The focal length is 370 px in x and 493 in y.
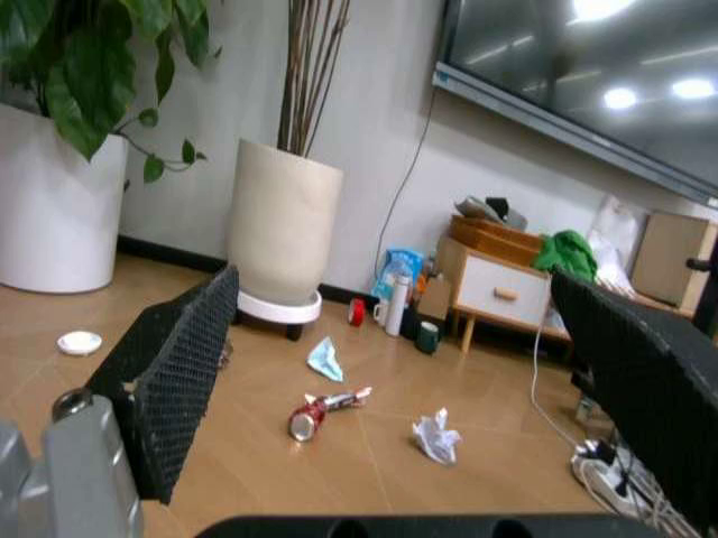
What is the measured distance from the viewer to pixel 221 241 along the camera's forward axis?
5.751 ft

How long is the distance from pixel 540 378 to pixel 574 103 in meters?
1.087

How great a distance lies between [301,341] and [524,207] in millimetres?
1467

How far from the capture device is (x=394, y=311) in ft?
5.630

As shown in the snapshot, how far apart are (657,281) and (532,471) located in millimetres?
1801

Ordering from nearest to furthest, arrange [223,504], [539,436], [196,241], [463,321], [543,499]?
[223,504], [543,499], [539,436], [196,241], [463,321]

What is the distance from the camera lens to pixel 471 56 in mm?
1763

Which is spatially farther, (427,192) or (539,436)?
(427,192)

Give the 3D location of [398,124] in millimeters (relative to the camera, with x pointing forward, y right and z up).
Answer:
(1856, 227, 567)

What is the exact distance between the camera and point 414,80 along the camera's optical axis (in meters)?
1.828

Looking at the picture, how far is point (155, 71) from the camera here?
1586mm

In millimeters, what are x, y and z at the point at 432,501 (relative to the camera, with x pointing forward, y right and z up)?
(875, 189, -413)

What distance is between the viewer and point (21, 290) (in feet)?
3.743

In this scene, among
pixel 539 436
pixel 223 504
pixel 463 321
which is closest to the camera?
pixel 223 504

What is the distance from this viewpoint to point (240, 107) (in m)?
1.678

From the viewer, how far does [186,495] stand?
69.7cm

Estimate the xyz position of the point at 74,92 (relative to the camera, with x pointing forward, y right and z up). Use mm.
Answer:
(1042, -808, 392)

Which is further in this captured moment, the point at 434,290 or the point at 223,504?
the point at 434,290

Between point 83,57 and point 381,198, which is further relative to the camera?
point 381,198

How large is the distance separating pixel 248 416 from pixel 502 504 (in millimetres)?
677

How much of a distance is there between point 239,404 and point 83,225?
727 mm

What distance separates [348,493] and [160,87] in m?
1.360

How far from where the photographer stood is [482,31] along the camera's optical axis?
5.750 feet
